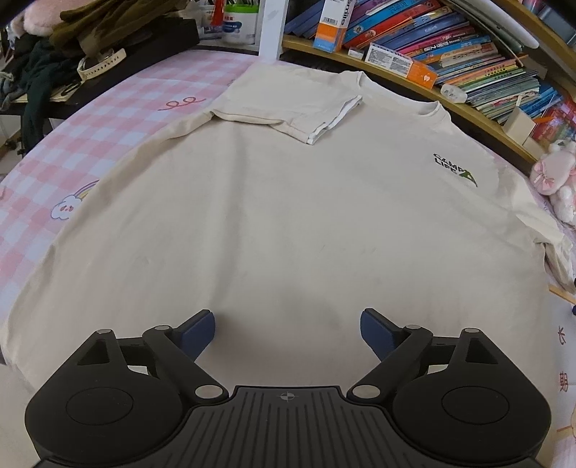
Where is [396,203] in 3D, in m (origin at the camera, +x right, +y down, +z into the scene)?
(0.103, -0.043, 0.243)

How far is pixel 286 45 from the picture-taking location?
42.2cm

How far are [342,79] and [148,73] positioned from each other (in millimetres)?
338

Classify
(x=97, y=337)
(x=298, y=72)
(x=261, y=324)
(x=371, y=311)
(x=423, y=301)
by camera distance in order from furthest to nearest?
(x=298, y=72) > (x=423, y=301) > (x=261, y=324) > (x=371, y=311) > (x=97, y=337)

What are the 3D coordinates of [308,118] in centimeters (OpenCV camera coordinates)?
(2.2, -14.7, 27.9)

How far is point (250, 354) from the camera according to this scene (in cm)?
15.0

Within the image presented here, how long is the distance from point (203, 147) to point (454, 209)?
273 mm

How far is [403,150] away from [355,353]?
25.8cm

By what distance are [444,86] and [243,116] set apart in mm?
421

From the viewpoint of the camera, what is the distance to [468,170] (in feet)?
1.050

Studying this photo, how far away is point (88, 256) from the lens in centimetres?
16.2

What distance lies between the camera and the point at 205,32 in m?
0.480

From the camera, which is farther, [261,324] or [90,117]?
[90,117]

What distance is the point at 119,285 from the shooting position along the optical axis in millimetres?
156

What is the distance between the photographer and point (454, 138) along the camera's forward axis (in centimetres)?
37.3

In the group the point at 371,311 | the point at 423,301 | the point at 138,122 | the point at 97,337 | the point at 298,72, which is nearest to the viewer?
the point at 97,337

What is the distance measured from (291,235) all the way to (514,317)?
0.240 metres

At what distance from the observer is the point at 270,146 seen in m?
0.257

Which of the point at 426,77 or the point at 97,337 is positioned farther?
the point at 426,77

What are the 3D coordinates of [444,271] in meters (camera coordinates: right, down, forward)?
(0.137, 0.020, 0.209)

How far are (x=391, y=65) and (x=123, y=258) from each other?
1.720ft

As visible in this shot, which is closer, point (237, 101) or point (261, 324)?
point (261, 324)

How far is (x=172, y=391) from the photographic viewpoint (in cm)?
5.7
